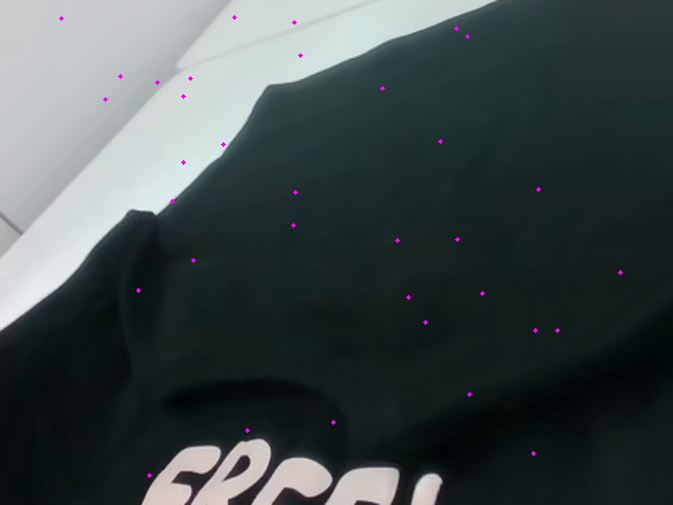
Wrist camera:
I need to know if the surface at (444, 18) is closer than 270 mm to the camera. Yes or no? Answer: No
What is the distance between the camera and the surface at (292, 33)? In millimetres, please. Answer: 843
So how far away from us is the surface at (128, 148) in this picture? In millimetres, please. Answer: 905
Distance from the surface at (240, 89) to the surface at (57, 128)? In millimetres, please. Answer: 284
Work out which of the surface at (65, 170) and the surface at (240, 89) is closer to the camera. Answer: surface at (240, 89)
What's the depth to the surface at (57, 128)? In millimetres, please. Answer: 1014
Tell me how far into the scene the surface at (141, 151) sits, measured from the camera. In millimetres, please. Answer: 872
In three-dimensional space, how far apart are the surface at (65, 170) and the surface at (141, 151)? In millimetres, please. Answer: 183
